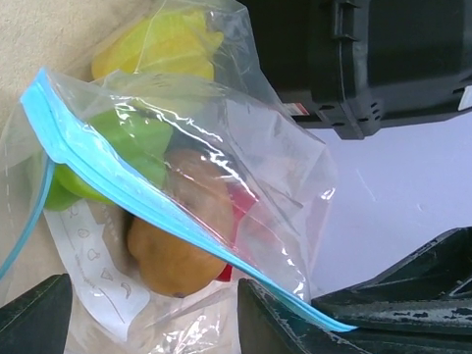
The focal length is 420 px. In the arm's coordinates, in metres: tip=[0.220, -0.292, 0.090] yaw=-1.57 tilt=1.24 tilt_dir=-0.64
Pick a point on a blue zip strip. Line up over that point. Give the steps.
Blue zip strip: at (91, 159)
Spot straight below the gripper: (1, 271)
Offset right in the picture ~ -0.047 m (measured parallel to the ground, though from here the point appears right of the landing spot)
Offset up in the picture ~ 0.037 m
Picture right, in the arm's axes = (cos(yaw), sin(yaw)) = (cos(-1.57), sin(-1.57)) = (0.001, -1.000)
Picture up, in the arm's axes = (-sin(yaw), cos(yaw)) = (1.000, 0.001)
Move = offset right * picture right + offset up * picture up = -0.047 * (0.001, -1.000) + 0.037 * (1.000, 0.001) = (0.037, 0.047) m
New position = tip + move = (0.220, -0.292) + (0.037, 0.047) = (0.257, -0.245) m
Distance to move = sqrt(0.037**2 + 0.047**2) = 0.060 m
Already lined up (within 0.02 m)? 0.060 >= 0.02, so no
